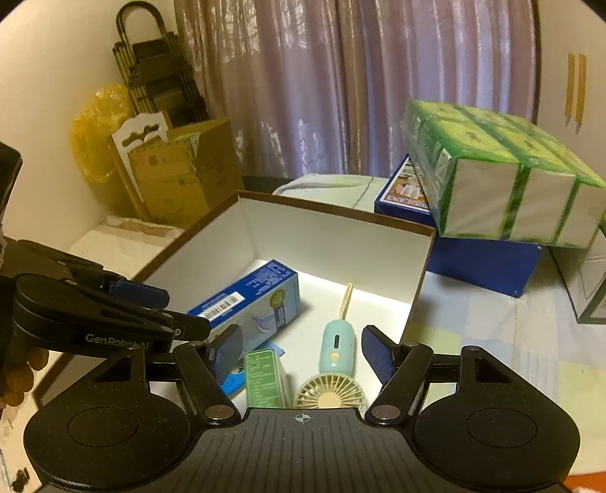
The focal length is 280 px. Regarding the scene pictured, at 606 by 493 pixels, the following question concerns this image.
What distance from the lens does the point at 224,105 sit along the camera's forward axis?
1.490 meters

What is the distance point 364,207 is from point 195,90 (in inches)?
63.94

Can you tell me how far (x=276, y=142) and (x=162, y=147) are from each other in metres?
0.621

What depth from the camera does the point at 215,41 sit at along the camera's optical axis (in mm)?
1207

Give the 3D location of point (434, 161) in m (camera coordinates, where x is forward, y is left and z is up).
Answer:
(0.279, -0.146, 0.112)

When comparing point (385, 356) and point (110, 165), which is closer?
point (385, 356)

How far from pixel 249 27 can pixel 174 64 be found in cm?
58.2

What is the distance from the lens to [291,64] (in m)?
1.061

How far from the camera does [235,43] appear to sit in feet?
3.885

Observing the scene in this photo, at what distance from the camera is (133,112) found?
1.104m

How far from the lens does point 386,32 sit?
2.628ft

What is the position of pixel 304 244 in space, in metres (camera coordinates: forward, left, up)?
(0.359, -0.002, 0.023)

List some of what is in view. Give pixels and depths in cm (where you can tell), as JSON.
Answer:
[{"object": "blue box", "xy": [484, 258], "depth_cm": 30.9}, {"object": "light blue flat packet", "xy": [235, 379]}, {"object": "small green carton", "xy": [263, 379]}, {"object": "green tissue multipack", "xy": [499, 178], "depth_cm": 22.5}, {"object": "mint handheld fan", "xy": [335, 348], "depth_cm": 27.1}, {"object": "dark blue carton", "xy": [249, 299], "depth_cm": 27.1}]

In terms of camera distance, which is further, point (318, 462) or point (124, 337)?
point (124, 337)

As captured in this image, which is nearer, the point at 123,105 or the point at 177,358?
the point at 177,358

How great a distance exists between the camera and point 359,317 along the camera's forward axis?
324 millimetres

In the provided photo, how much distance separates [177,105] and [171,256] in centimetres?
162.1

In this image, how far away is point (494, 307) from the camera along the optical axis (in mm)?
307
